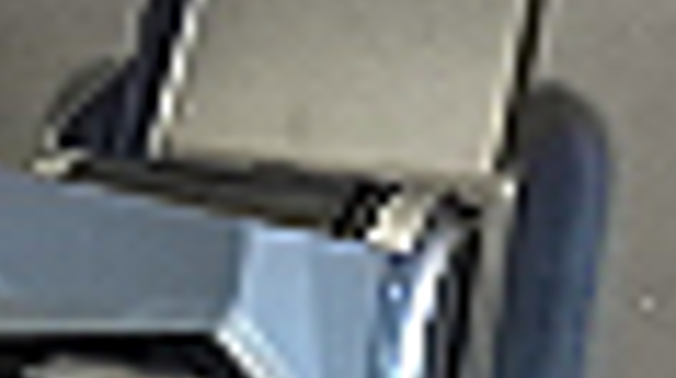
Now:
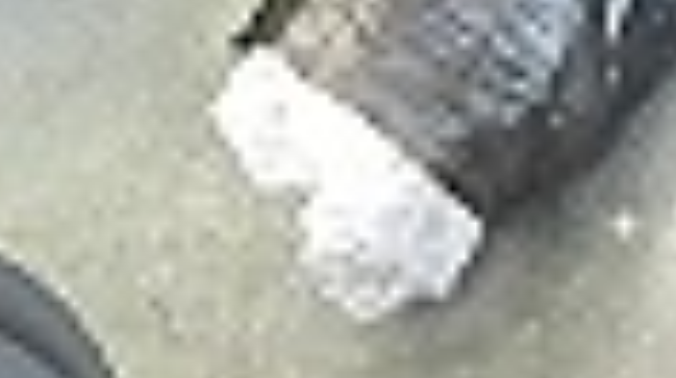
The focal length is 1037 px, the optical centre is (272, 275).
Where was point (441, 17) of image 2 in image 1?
out of view
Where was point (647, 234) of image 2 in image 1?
out of view
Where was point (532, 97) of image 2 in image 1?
out of view
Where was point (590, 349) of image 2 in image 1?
out of view
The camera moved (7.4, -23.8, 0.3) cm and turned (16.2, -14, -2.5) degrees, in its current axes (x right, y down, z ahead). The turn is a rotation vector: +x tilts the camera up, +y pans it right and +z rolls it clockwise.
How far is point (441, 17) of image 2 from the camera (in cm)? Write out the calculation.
Same point in image 1: out of view, so can't triangulate
Estimated depth ≈ 68.8 cm
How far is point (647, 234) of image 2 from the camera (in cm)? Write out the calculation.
Same point in image 1: out of view, so can't triangulate
Estimated depth ≈ 78.4 cm
